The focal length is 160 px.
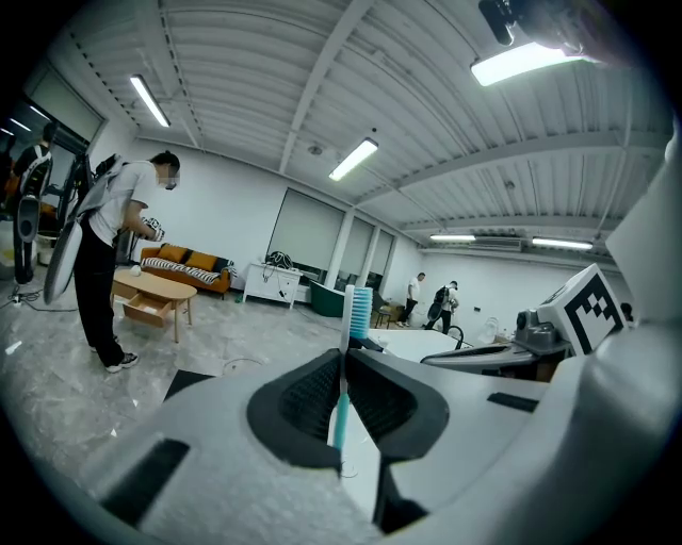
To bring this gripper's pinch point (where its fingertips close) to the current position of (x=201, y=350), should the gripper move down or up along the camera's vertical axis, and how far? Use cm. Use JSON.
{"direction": "down", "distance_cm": 67.5}

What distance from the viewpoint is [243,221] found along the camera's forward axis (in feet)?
9.820

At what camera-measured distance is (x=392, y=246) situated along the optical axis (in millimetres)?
4846

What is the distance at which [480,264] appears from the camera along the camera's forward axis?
12.352ft

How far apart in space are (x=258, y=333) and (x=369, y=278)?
11.361 ft

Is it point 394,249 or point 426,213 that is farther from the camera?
point 394,249

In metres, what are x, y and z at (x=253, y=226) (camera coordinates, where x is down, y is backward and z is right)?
(-0.988, -3.103, -1.868)

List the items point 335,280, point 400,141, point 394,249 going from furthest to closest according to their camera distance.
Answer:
1. point 394,249
2. point 335,280
3. point 400,141

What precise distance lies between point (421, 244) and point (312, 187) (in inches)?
155.89

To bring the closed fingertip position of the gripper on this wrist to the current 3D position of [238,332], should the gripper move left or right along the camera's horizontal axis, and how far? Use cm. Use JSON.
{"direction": "left", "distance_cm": 125.0}

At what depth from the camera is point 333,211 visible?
3.956 m

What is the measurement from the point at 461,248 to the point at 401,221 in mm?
1988

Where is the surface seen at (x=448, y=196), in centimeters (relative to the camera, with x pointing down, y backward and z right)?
(-140.6, -248.7, 195.9)

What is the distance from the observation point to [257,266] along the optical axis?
2.723 m

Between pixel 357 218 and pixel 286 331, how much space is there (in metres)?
3.363

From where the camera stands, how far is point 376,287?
15.985 feet

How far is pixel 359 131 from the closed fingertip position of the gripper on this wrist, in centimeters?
251.7

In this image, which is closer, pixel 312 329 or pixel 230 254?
pixel 312 329

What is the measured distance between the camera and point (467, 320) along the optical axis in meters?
3.703

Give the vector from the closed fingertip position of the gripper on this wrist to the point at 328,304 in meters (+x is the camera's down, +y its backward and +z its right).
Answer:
(0.632, -3.246, -0.274)

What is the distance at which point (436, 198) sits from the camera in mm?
2698

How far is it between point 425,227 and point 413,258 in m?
1.570

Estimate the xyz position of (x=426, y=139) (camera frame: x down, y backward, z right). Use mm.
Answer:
(-1641, -1515, 1052)

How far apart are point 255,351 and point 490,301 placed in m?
5.165

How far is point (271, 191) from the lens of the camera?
3168 mm

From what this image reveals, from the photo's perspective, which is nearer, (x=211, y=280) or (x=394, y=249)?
(x=211, y=280)

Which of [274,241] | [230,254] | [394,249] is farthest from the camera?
[394,249]
